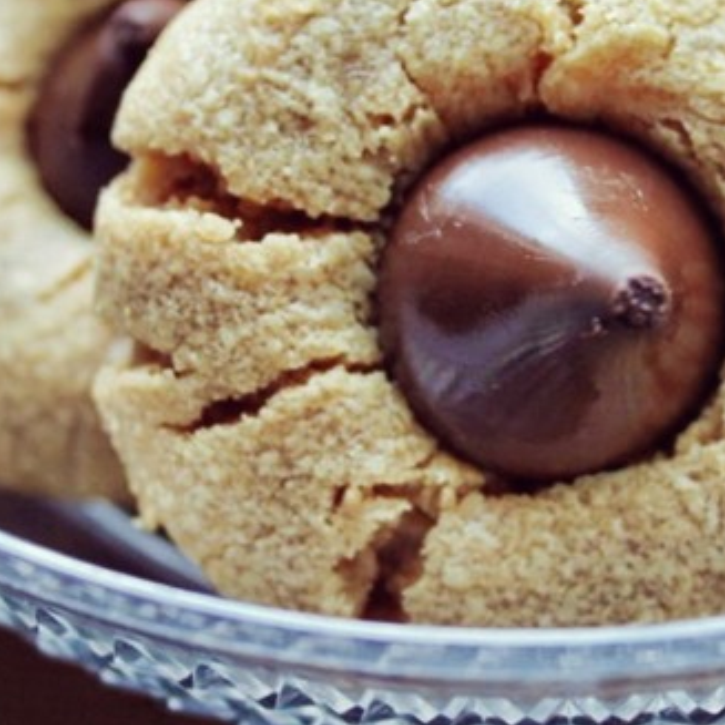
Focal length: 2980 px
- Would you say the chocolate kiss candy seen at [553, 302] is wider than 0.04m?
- No
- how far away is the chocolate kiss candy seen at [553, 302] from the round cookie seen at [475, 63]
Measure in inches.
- About 0.7in
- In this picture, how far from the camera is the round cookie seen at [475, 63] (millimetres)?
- About 191mm
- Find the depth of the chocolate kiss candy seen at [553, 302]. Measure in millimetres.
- About 180mm
